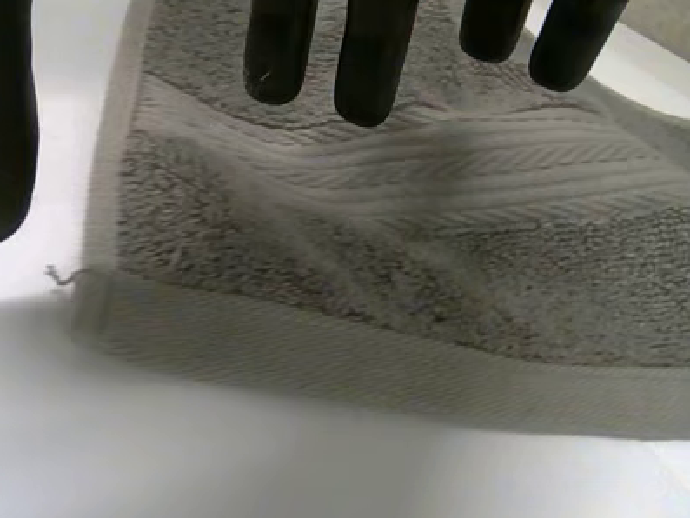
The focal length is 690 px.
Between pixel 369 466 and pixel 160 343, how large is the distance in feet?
0.162

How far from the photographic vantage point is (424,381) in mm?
159

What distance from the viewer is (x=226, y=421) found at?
0.444ft

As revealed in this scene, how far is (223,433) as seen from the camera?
0.133 m

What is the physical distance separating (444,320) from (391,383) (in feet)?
0.077

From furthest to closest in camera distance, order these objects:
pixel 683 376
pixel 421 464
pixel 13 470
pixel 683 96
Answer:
pixel 683 96
pixel 683 376
pixel 421 464
pixel 13 470

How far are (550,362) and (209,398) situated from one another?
0.087 metres

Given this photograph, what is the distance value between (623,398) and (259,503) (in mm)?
101

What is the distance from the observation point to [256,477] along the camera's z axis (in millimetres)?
129

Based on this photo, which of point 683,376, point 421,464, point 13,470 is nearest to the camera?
point 13,470

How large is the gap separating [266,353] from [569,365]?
0.261 ft

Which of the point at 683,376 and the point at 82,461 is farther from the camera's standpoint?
the point at 683,376

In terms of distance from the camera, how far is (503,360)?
170 mm

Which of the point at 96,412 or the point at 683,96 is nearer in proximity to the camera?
the point at 96,412

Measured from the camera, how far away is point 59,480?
115 millimetres

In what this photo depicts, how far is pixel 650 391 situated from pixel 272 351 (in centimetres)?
10.2

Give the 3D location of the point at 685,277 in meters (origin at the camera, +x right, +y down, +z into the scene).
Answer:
(0.095, 0.005, 0.199)

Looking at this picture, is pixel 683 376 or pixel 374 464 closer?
pixel 374 464

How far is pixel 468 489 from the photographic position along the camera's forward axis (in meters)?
0.146

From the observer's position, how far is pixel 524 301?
0.185 metres

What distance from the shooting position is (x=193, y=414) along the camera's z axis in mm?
134

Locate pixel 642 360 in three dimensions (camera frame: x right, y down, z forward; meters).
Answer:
(0.077, 0.026, 0.186)

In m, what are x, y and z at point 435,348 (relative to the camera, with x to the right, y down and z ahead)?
(0.021, 0.021, 0.163)
